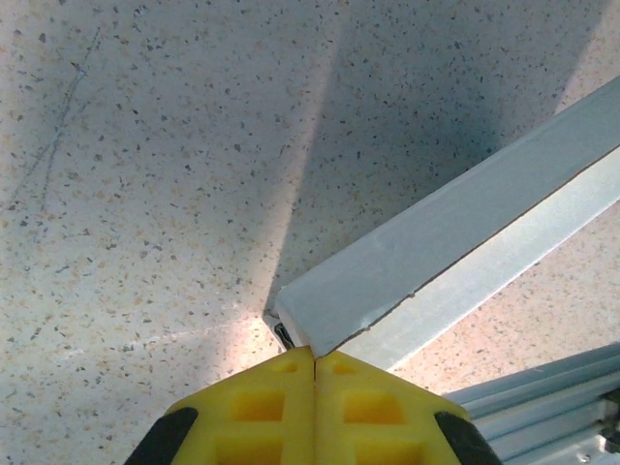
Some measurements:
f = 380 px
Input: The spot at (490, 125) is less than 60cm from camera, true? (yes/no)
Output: Yes.
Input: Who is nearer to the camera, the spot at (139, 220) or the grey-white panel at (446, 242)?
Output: The grey-white panel at (446, 242).
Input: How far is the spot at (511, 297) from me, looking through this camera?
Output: 30cm.
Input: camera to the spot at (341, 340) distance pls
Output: 9cm.
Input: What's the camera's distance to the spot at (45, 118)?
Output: 17cm.
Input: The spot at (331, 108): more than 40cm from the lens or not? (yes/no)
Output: No.
